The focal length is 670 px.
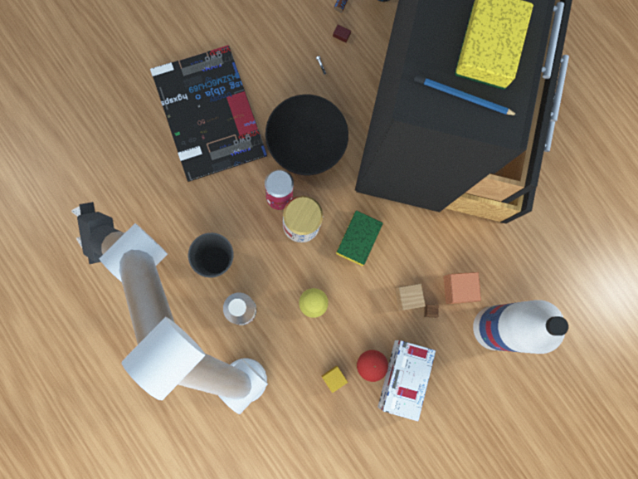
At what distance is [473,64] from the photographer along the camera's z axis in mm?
879

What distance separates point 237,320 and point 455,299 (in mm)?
418

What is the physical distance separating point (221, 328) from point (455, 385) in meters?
0.47

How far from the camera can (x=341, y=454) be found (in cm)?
128.7

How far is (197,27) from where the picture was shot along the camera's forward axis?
4.559 ft

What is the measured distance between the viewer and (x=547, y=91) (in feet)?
3.60

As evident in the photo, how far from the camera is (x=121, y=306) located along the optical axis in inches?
51.25

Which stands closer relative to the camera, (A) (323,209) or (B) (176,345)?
(B) (176,345)

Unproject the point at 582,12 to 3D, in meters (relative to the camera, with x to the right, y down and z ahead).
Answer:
(0.567, -0.487, 1.444)

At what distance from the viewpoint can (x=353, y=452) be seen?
1288 mm

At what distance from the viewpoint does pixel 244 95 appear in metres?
1.36

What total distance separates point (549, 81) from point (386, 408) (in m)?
0.64

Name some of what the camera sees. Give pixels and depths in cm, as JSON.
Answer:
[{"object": "pencil", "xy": [463, 95], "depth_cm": 90.6}, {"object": "cup", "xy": [211, 255], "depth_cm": 132.2}, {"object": "book", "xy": [208, 113], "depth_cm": 135.4}, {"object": "box", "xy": [406, 379], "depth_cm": 124.2}]

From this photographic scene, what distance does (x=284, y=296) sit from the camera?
4.338 feet

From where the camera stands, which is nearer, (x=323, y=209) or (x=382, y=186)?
(x=382, y=186)

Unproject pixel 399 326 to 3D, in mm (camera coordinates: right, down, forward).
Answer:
(159, 172, 1327)

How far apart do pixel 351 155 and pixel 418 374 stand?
456 mm

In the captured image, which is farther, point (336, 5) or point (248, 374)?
point (336, 5)
